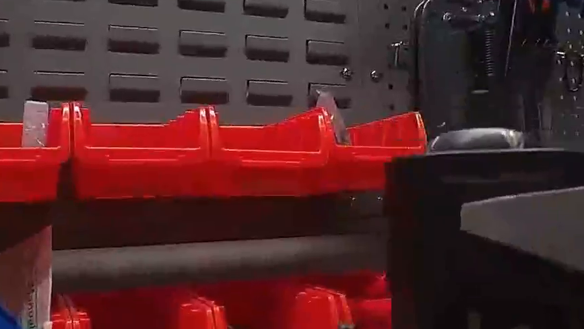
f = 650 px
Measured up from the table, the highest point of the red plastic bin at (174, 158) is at 30.7 cm.
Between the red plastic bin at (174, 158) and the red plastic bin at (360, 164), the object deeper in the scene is the red plastic bin at (360, 164).
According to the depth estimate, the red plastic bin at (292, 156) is 55.9 cm from the camera.
